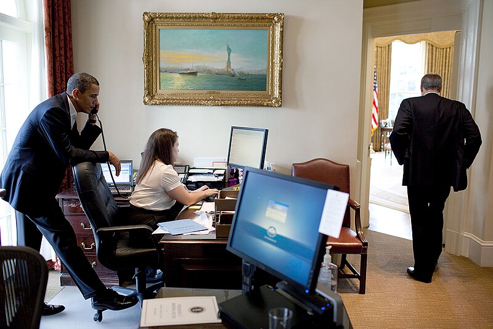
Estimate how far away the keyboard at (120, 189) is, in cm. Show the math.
Opposite edges: (110, 190), (133, 190)
True size ≈ 19.6 cm
Size in pixels = 133 - 110 = 23 px
Focal length ≈ 460 px
Depth = focal length · true size / size in pixels = 460 · 19.6 / 23 = 392.0 cm
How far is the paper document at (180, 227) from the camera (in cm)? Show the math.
Opposite edges: (158, 224), (207, 229)
True size ≈ 29.1 cm
Size in pixels = √((207 - 158)² + (229 - 224)²) = 49 px
Depth = focal length · true size / size in pixels = 460 · 29.1 / 49 = 273.2 cm
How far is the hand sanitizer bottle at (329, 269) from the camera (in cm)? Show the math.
Opposite edges: (330, 245), (328, 288)
True size ≈ 17.0 cm
Size in pixels = √((330 - 328)² + (288 - 245)²) = 43 px
Depth = focal length · true size / size in pixels = 460 · 17.0 / 43 = 181.9 cm
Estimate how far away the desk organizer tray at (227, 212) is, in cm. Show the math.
Opposite edges: (228, 187), (217, 238)
True size ≈ 27.7 cm
Size in pixels = √((228 - 217)² + (238 - 187)²) = 52 px
Depth = focal length · true size / size in pixels = 460 · 27.7 / 52 = 245.0 cm
